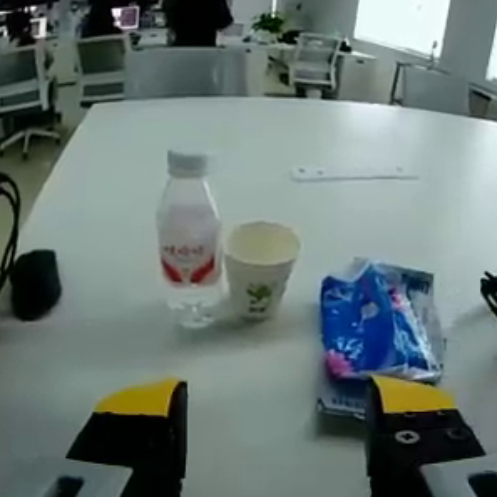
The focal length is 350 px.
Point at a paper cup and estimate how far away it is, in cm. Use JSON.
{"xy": [261, 266], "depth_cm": 30.1}
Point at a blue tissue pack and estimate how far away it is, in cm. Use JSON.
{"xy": [375, 325], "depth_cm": 31.2}
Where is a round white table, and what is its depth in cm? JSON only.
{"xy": [400, 149], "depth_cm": 84.6}
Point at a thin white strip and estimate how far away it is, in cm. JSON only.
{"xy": [357, 174], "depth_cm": 67.7}
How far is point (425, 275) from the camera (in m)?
0.39
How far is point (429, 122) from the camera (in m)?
1.16
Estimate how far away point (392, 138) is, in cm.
91.8
